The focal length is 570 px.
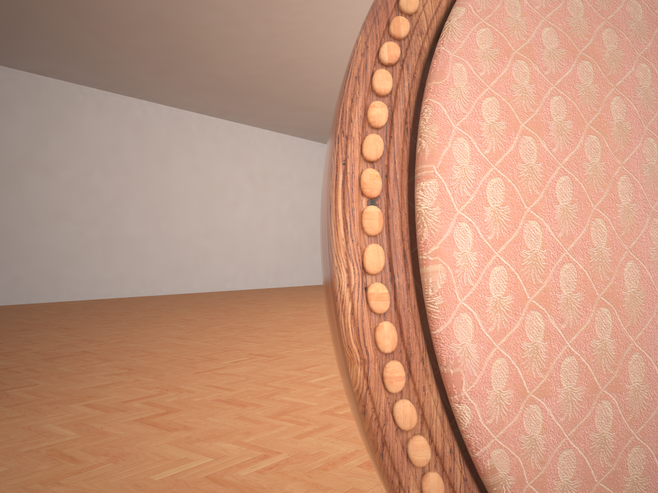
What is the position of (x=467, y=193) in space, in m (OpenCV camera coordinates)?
(0.05, -0.02, 0.21)

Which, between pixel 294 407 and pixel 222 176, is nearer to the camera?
pixel 294 407

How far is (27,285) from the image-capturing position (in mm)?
9797

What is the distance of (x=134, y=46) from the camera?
8.71 m

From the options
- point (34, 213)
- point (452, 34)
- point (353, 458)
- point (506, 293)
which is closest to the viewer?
point (506, 293)

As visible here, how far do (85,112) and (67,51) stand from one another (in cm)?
191

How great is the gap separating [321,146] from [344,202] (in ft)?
53.0

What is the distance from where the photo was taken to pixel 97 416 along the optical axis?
2.65 meters

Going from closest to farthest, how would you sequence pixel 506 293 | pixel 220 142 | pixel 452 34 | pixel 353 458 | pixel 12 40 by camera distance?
pixel 506 293 → pixel 452 34 → pixel 353 458 → pixel 12 40 → pixel 220 142

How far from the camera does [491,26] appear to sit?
22 centimetres

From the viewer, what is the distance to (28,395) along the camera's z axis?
3080 mm

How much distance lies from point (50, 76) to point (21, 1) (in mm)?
3072

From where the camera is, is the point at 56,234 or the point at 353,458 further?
the point at 56,234

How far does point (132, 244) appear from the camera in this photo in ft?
37.3

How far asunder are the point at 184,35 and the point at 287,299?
15.3 feet

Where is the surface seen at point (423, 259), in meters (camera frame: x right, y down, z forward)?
(0.03, 0.00, 0.21)

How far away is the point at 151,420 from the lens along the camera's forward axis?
2.59 metres

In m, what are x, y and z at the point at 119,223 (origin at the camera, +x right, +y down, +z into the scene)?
(-4.10, -0.58, 11.17)

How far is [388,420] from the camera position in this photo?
204mm

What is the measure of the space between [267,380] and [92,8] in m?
6.20

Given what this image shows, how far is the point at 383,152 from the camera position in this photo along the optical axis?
0.22 metres

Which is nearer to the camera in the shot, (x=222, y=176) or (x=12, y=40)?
(x=12, y=40)

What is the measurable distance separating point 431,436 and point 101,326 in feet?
21.9
